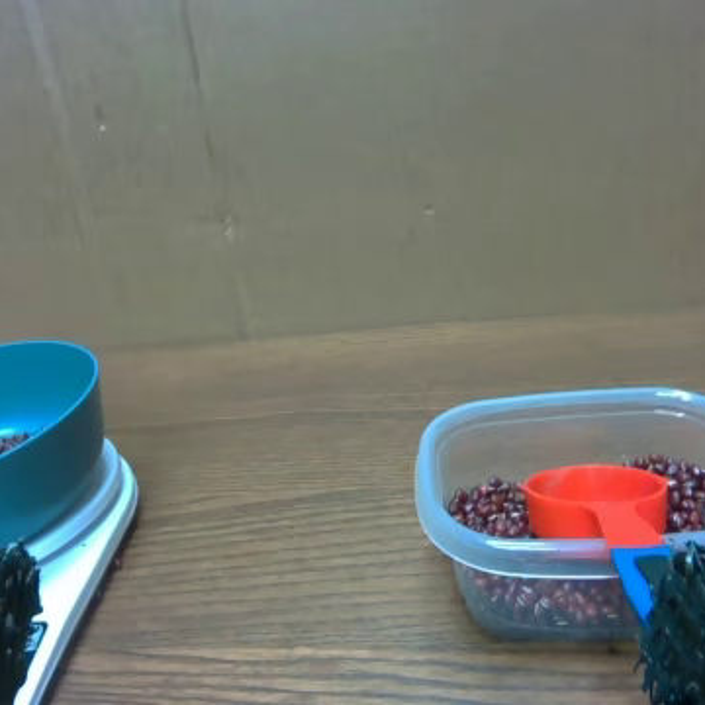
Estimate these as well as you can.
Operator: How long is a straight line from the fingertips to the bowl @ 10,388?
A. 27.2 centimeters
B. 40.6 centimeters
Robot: B
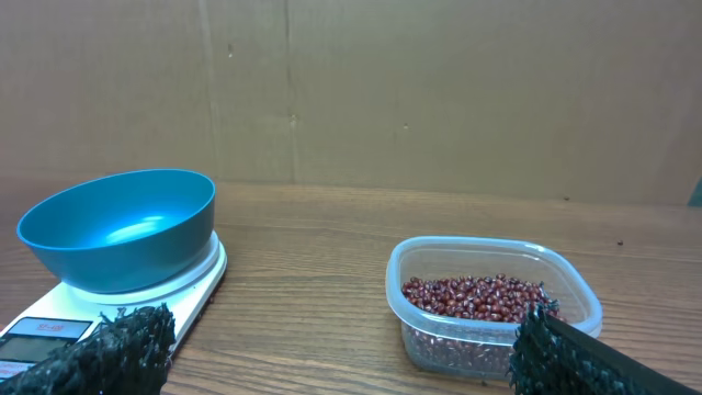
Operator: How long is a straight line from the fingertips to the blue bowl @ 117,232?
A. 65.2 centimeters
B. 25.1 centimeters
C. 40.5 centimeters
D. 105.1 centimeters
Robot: C
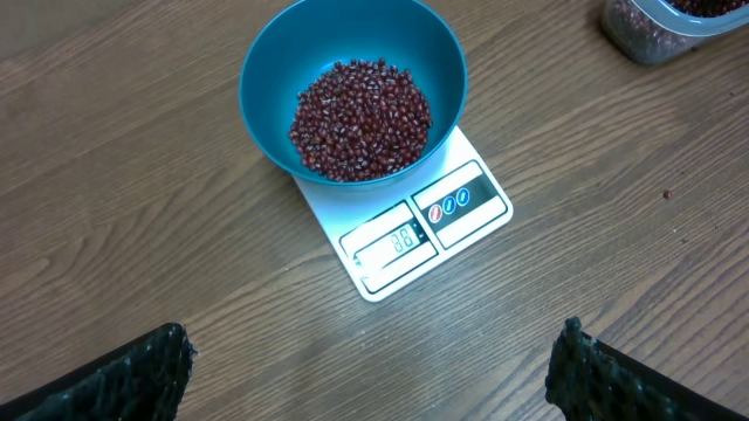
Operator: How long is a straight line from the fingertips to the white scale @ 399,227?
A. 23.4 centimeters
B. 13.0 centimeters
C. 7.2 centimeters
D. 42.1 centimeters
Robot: A
